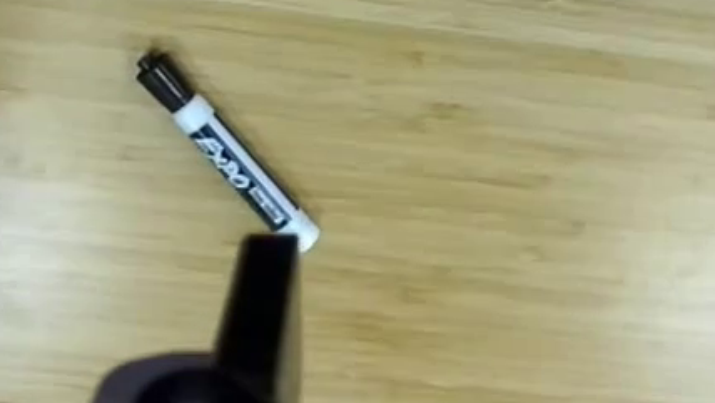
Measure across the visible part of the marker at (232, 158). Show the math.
True span ~ 12.3 cm
Edge pixels: (144, 58), (311, 247)
Span in the image = sqrt((311 - 144)**2 + (247 - 58)**2) = 252 px
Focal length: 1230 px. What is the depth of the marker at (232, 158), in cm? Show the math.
Distance from the camera = focal length * true span / span in the image = 1230 * 12.3 / 252 = 60.0 cm
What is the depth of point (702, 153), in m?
0.62
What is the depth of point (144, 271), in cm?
61.5
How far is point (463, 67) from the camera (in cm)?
58.9
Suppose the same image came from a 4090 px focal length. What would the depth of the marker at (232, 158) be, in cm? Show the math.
Distance from the camera = focal length * true span / span in the image = 4090 * 12.3 / 252 = 199.6 cm
